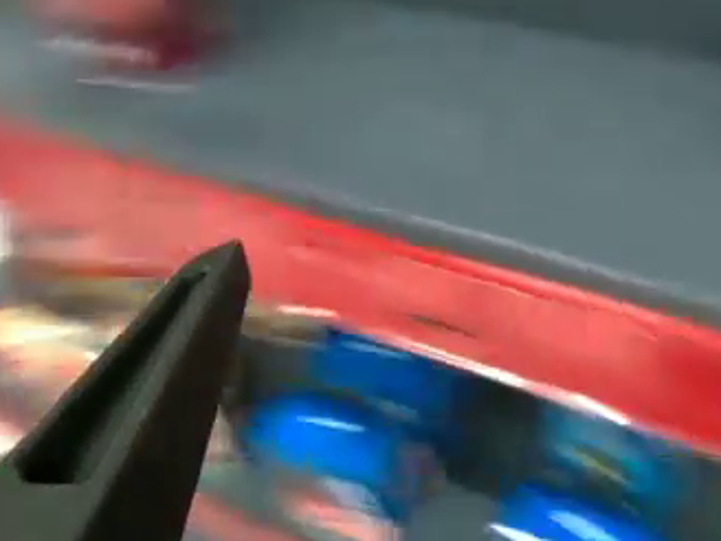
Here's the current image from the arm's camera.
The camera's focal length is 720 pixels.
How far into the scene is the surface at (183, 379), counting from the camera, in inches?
3.9 inches
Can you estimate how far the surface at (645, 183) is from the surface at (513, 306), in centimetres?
6.7 centimetres
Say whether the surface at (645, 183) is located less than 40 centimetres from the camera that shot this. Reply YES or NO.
YES
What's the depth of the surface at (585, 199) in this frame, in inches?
9.7 inches
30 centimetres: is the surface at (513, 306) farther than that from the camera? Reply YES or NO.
NO
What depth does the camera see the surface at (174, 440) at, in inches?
3.8 inches
